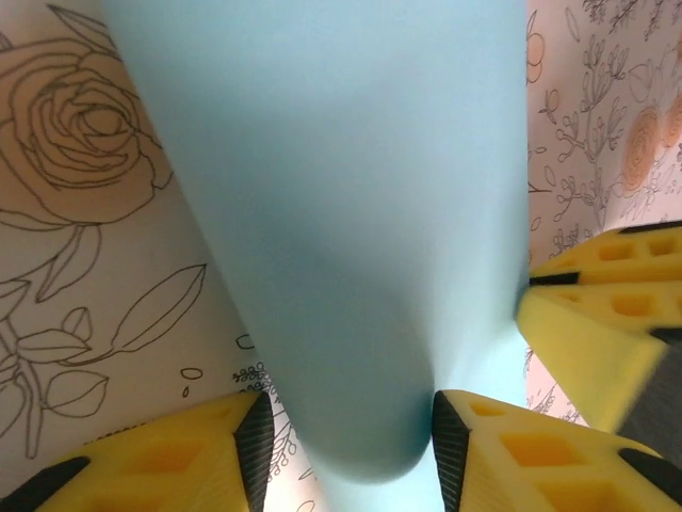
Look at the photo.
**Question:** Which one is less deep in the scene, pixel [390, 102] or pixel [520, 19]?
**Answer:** Pixel [390, 102].

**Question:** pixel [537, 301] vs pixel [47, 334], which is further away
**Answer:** Pixel [537, 301].

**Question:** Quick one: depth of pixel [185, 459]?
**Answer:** Around 7.1 centimeters.

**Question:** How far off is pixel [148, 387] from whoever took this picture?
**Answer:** Around 7.7 centimeters.

